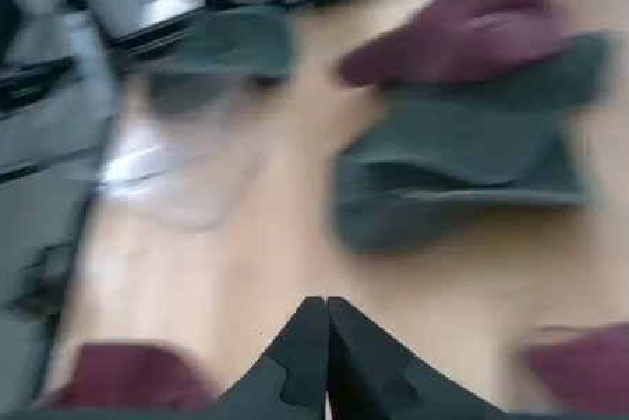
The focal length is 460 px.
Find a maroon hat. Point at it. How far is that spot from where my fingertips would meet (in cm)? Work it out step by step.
Where the fingertips would meet: pixel (327, 328), depth ~ 10.9 cm
Maroon hat: pixel (469, 39), depth ~ 36.4 cm
Ahead = object depth - fingertip depth = 36.4 - 10.9 = 25.5 cm
Right of the fingertips ~ 14.0 cm
Down from the fingertips ~ -18.9 cm
Straight-line distance = sqrt(ahead**2 + right**2 + down**2) = sqrt(25.5**2 + 14.0**2 + (-18.9)**2) = 34.7 cm
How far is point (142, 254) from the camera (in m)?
0.522
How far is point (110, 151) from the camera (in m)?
0.656
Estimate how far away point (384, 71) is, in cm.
45.2
